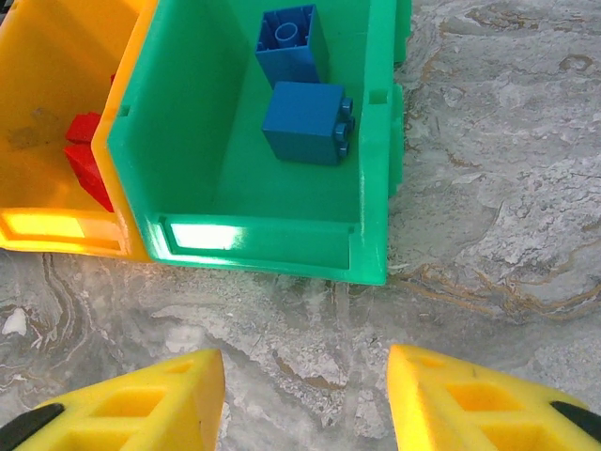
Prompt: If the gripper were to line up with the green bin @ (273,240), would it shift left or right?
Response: Left

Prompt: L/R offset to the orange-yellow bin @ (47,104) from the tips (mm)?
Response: Left: 173 millimetres

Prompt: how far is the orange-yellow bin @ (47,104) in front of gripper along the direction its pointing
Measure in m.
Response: ~0.189 metres

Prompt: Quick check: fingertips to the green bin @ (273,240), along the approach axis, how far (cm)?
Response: ~7.6 centimetres

